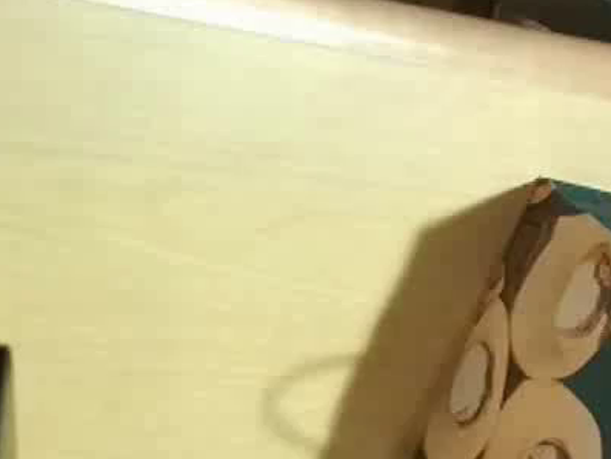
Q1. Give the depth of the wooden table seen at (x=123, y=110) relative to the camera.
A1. approximately 60.3 centimeters

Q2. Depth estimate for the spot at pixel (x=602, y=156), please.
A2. approximately 68.9 centimeters

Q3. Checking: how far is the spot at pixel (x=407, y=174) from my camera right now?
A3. approximately 66.1 centimeters

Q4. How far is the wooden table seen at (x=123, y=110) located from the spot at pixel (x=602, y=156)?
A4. approximately 27.9 centimeters

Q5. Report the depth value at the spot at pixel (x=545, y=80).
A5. approximately 66.3 centimeters

